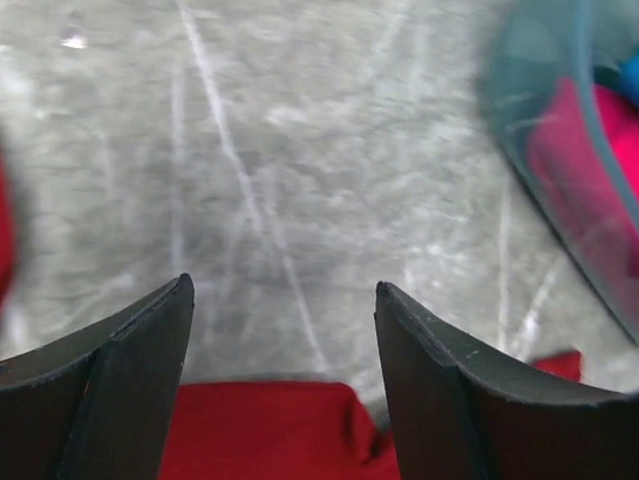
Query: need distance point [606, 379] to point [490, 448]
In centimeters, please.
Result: 34.7 centimeters
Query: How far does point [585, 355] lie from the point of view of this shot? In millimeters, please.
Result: 329 millimeters
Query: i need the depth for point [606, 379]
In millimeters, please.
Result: 342 millimeters
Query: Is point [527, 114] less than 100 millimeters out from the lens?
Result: nope
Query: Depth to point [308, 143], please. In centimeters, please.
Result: 21.5 centimeters
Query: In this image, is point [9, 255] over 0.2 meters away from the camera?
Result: nope
